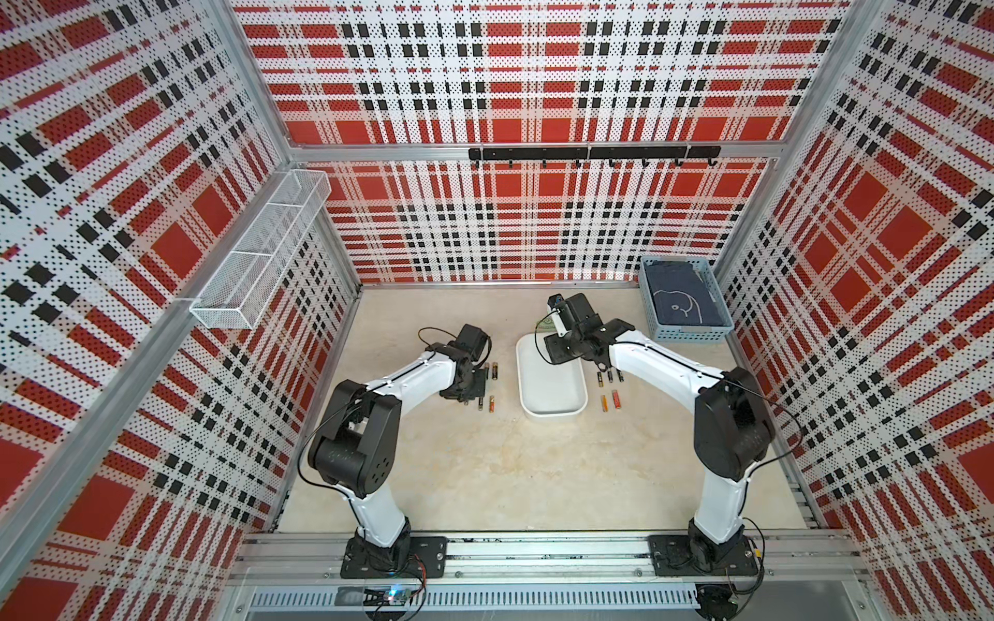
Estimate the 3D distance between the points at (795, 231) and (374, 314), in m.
1.16
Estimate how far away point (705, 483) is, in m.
0.59
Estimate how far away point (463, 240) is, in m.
1.17
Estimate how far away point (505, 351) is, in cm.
106.2
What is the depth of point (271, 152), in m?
0.88
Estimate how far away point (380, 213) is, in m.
1.07
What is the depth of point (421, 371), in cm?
60.0
